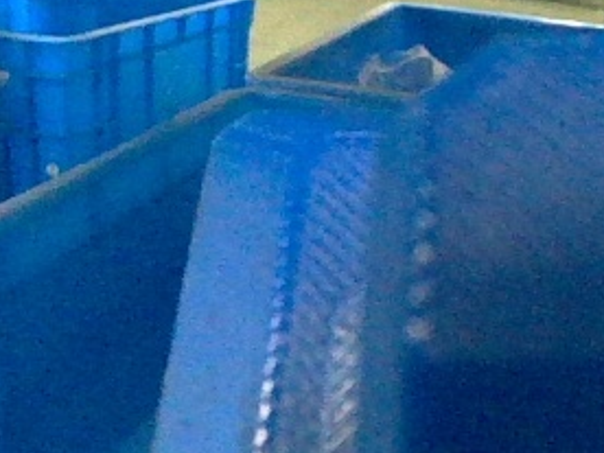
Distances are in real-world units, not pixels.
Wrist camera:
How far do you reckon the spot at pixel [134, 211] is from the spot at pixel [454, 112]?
16.1 inches
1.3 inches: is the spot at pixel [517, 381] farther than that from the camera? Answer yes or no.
Yes
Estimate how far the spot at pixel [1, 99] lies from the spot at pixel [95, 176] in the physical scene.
8.1 inches
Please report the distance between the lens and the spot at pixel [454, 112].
2.6 inches
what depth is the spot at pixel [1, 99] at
23.6 inches
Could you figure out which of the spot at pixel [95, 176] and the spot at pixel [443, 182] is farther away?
The spot at pixel [95, 176]
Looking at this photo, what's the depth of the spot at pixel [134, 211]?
18.2 inches
